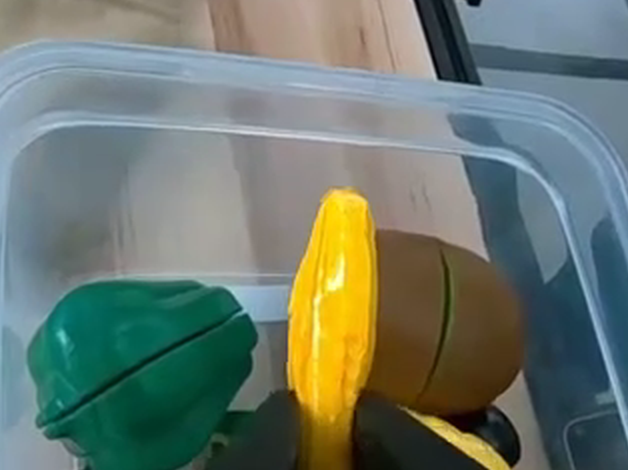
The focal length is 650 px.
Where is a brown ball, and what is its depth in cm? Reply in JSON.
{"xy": [453, 329], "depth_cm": 17.4}
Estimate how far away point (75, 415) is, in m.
0.139
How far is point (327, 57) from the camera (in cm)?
26.0
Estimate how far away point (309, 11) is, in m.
0.266
